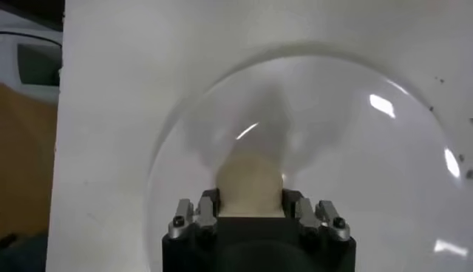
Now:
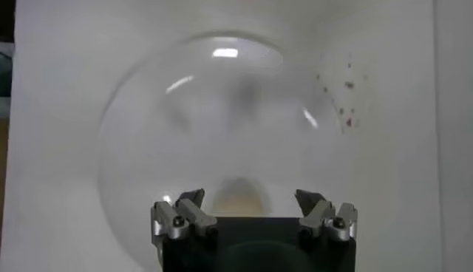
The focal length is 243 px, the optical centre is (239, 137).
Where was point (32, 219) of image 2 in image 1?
[76, 258]
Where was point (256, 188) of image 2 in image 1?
hidden
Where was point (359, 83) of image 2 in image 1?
out of view
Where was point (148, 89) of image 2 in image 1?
[212, 121]
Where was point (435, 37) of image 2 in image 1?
out of view
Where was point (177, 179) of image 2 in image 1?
hidden
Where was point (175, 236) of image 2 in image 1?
on the gripper
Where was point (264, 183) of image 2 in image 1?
hidden
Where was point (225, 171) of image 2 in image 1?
hidden
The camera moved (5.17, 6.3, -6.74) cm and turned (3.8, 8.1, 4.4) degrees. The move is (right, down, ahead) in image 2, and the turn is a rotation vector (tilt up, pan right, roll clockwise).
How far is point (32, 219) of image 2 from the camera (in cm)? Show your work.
Same point in image 1: (76, 258)
Lens distortion: small
Without the rotation = (76, 258) rotated by (-3.8, -8.1, -4.4) degrees = (25, 310)
Parallax in y = 310 - 219 = 91 px
Pixels from centre = 310 - 137 = 173 px
Depth = (focal length · move down - pixels from centre · move ahead) / parallax = (243 · 6.3 - 173 · (-6.74)) / 91 = (1530.9 - (-1166.02)) / 91 = 2696.92 / 91 = 29.6 cm
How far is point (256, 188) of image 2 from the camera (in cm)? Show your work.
Same point in image 1: hidden, so can't triangulate
Depth ≈ 33.3 cm
